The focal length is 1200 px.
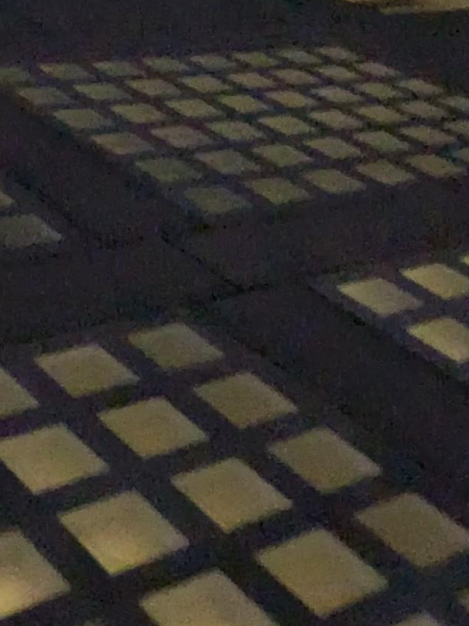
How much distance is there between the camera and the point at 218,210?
375 cm

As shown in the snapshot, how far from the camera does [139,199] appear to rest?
3.73 metres

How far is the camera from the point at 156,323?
3017 millimetres

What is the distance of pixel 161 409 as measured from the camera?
267 centimetres

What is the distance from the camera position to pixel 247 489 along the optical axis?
246 centimetres

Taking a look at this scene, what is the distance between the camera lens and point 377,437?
2.71m

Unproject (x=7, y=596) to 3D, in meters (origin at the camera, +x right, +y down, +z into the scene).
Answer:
(-0.39, 0.49, 2.05)

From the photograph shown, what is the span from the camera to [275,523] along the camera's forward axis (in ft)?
7.78

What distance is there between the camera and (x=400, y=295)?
11.1 feet

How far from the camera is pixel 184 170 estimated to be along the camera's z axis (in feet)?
13.2
